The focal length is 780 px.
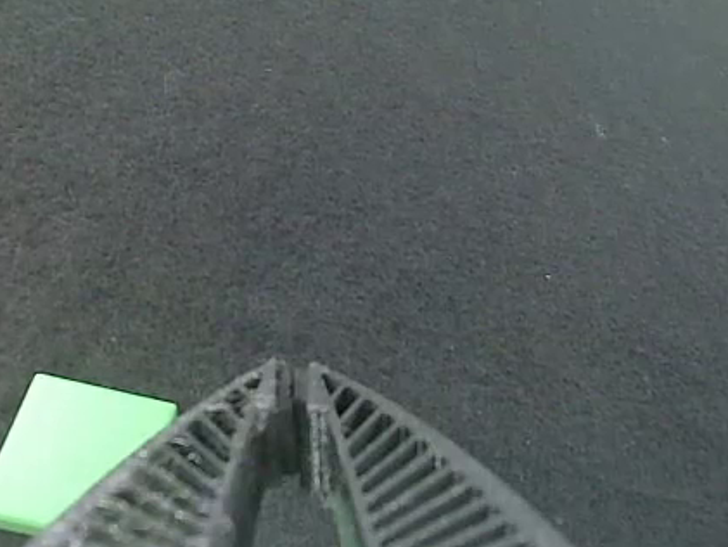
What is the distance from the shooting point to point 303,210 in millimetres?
242

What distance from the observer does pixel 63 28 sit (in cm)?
26.7

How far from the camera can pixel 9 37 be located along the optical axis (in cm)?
25.8

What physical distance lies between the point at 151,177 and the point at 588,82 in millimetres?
178

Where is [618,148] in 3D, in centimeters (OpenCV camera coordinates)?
(9.3, -4.6, 28.9)

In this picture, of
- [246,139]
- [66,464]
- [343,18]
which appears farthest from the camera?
[343,18]

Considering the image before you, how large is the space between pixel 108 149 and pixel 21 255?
0.147 feet

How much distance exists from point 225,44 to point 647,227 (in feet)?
0.53

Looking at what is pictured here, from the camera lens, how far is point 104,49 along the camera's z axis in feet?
0.86

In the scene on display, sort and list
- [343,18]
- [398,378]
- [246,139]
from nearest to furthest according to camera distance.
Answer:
[398,378]
[246,139]
[343,18]

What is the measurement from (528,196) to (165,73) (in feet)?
0.42

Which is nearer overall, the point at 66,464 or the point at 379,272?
the point at 66,464

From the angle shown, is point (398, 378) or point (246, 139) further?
point (246, 139)

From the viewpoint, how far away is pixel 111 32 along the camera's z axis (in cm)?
27.0

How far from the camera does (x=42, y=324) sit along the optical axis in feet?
0.67

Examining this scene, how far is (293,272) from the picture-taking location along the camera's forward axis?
229mm

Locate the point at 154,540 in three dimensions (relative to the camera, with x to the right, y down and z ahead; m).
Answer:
(-0.023, 0.029, 0.087)

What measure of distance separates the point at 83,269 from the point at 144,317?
0.02 metres

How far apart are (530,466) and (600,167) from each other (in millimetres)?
121

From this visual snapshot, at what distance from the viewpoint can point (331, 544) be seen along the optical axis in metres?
0.19

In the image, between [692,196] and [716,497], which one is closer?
[716,497]

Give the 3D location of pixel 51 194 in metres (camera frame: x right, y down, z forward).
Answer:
(-0.091, -0.023, 0.227)

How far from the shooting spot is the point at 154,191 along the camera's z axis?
23.5 cm
